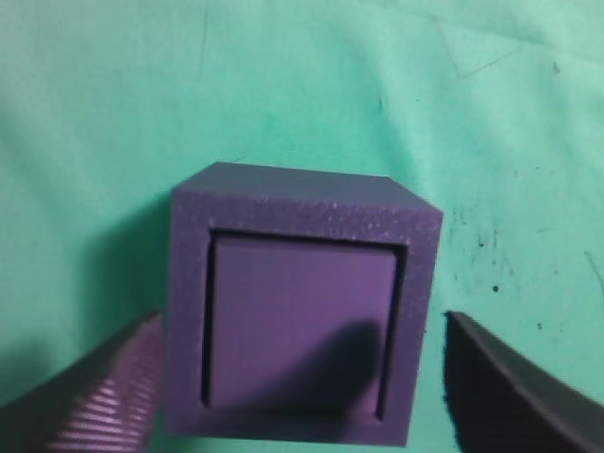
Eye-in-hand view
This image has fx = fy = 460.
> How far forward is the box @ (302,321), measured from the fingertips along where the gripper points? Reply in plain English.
Counting only the direction the gripper points, the box @ (302,321) is ahead of the jaw tips by 1.8 centimeters.
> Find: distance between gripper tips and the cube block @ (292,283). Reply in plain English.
Right now, the cube block @ (292,283) is 2.3 centimeters from the gripper tips.
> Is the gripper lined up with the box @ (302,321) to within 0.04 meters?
Yes.
